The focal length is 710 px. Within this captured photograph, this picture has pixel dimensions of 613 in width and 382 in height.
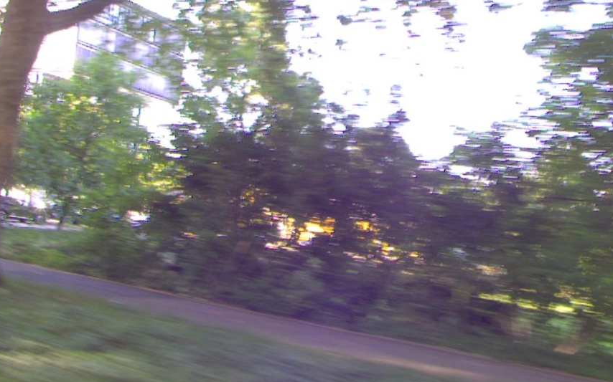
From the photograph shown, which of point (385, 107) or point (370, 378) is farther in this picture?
point (385, 107)

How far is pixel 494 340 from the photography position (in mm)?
11457

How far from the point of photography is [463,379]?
24.3 ft

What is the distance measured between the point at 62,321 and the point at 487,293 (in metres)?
6.92

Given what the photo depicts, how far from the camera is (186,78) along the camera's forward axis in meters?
19.0

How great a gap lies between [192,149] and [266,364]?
35.6ft

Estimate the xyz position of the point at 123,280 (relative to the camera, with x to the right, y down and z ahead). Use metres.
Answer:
(-4.14, 1.99, 16.36)

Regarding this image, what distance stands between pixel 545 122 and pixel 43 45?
347 inches

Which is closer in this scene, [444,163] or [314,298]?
[314,298]

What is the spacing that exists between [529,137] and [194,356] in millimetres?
9405

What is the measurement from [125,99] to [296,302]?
58.1ft

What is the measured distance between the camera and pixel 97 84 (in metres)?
28.6

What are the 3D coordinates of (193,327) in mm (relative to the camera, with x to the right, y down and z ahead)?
(-1460, 1724, 9259)

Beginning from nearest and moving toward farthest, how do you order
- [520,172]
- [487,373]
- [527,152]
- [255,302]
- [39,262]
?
[487,373]
[527,152]
[255,302]
[520,172]
[39,262]

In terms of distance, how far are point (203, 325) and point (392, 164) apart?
7203 mm

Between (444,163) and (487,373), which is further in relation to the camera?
(444,163)

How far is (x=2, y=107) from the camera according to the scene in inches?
417

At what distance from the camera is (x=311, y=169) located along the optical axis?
16.1 m

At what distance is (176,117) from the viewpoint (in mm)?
19777

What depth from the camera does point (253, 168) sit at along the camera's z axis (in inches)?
682

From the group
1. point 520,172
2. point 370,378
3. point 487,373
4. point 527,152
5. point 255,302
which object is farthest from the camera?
point 520,172

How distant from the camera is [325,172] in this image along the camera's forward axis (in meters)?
14.4

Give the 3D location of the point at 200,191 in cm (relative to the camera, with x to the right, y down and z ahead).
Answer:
(-251, 3, 1738)
